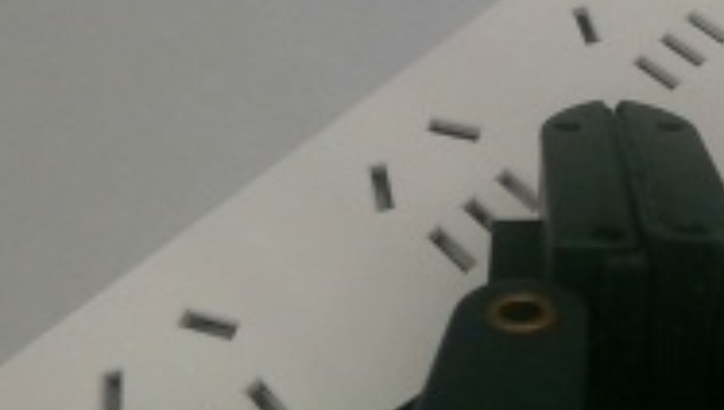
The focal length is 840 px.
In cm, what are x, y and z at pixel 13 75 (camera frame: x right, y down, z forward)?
(-7.1, -2.7, 18.8)

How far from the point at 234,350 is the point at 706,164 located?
64 mm

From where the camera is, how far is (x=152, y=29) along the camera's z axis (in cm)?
18.9

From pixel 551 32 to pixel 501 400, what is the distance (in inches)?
3.28

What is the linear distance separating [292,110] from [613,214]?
104 mm

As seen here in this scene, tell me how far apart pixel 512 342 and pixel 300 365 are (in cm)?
4.9

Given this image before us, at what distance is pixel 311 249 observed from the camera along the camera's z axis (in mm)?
120

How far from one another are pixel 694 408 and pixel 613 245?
0.018 metres

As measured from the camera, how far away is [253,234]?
123 millimetres

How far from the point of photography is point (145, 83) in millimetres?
181

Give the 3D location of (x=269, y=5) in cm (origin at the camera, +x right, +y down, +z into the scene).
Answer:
(-2.0, -4.4, 18.7)

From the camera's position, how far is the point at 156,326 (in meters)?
0.119

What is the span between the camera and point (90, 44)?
0.189 meters

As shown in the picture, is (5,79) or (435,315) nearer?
(435,315)

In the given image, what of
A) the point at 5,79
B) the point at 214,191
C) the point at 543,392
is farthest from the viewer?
the point at 5,79

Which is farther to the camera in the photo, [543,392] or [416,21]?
[416,21]

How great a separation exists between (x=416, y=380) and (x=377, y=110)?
4.3 cm

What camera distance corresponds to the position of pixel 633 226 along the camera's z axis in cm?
7.6

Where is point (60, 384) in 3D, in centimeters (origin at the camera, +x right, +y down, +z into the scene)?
(-3.7, 2.2, 11.7)

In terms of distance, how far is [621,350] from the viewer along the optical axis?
0.245 ft

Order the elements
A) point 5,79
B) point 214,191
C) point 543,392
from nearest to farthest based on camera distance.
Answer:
point 543,392
point 214,191
point 5,79

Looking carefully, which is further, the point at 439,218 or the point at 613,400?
the point at 439,218

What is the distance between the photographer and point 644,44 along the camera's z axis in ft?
0.414
